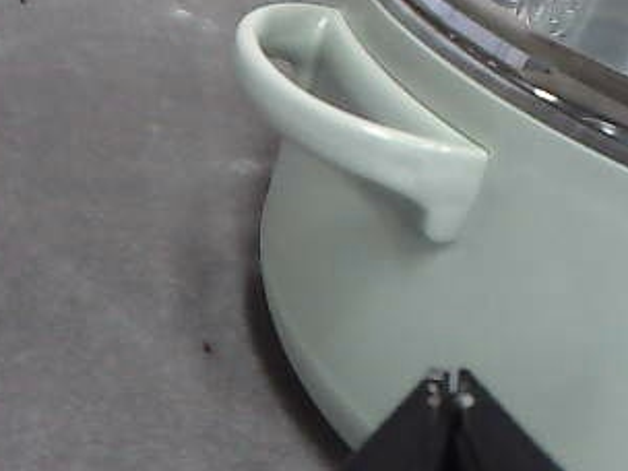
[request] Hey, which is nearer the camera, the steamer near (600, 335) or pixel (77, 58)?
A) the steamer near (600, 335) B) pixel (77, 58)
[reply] A
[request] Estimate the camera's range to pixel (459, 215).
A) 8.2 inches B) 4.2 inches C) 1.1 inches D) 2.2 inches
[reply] A
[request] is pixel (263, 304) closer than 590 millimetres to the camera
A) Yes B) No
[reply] A
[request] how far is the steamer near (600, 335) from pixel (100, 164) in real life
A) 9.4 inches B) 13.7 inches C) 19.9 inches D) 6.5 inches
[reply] A
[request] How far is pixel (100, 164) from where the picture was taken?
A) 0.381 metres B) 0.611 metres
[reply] A
